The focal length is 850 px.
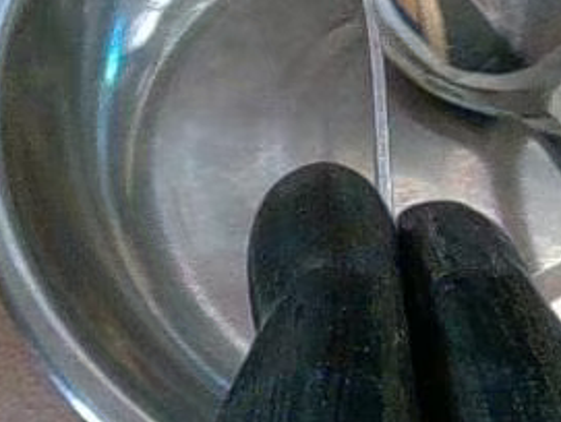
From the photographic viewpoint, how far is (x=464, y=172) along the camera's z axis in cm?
16.3

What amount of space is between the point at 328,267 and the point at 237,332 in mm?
71

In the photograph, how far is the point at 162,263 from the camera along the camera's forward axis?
15.1cm

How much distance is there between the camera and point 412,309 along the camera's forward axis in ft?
0.26

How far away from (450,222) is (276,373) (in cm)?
3.0

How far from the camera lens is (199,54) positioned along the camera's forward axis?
6.79 inches

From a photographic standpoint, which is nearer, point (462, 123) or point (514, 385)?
point (514, 385)

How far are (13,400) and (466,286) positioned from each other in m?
0.09

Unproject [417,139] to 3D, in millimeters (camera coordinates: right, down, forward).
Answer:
(27, -14, 165)

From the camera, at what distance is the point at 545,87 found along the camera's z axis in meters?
0.16

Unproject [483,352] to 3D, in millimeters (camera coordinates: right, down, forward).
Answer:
(16, 11, 67)

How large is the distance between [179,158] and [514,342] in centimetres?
10.6

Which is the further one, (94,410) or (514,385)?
(94,410)

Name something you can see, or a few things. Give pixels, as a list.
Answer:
- steel bowl (79, 282)

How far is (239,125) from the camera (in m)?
0.17

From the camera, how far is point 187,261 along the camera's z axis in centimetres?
15.4

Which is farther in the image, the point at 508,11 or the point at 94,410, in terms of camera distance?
the point at 508,11

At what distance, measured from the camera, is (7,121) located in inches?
5.34
